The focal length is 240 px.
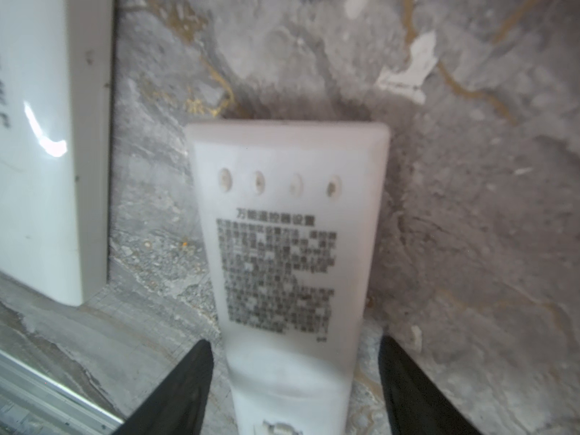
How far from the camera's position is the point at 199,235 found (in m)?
0.092

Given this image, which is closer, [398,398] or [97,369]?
[398,398]

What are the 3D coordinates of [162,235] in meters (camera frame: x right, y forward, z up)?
(-0.049, 0.097, -0.006)

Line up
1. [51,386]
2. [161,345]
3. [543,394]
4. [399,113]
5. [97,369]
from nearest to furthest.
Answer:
[399,113] → [543,394] → [161,345] → [97,369] → [51,386]

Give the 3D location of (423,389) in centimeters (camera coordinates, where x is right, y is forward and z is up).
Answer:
(3.7, 6.7, -4.5)

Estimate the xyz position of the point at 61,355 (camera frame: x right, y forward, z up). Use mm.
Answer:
(-148, 162, -84)

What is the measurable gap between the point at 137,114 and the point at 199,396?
0.086 m

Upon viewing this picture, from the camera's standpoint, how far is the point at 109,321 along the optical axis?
0.132 m

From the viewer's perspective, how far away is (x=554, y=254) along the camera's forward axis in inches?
2.59

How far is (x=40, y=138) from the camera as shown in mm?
70

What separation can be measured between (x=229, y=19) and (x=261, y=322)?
7.8 cm

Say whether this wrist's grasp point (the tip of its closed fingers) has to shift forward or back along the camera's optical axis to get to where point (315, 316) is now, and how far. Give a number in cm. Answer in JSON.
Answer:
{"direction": "back", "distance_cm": 2.5}

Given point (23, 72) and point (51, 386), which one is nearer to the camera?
point (23, 72)

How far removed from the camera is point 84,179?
0.081m

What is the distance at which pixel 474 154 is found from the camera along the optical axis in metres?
0.060

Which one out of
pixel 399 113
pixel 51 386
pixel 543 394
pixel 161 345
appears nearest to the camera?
pixel 399 113

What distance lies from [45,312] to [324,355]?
0.165m

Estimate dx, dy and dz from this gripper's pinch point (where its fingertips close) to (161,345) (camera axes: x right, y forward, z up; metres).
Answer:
(-0.069, 0.035, -0.014)

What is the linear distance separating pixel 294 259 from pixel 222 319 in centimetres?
3.5

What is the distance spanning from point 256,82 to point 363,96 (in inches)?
1.11

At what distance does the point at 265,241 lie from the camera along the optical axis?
0.063 metres

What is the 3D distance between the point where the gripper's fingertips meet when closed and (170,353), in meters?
0.076

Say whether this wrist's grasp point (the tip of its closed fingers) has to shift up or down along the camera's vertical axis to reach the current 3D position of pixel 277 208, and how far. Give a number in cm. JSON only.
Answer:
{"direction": "up", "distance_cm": 5.1}

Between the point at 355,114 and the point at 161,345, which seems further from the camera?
the point at 161,345

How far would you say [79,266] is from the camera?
97 mm

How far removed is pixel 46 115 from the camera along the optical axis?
67mm

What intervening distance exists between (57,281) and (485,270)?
0.155 metres
